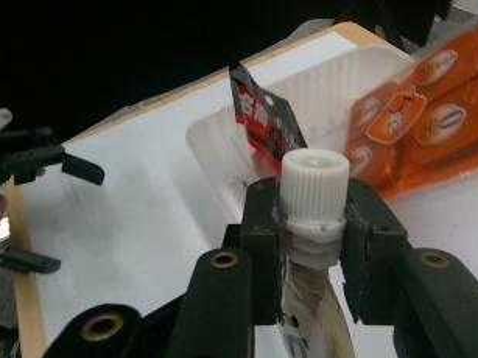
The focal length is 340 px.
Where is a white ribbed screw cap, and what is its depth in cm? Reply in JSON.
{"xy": [313, 167], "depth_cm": 8.9}
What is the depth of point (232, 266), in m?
0.068
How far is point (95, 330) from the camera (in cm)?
5.7
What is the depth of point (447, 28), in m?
1.662
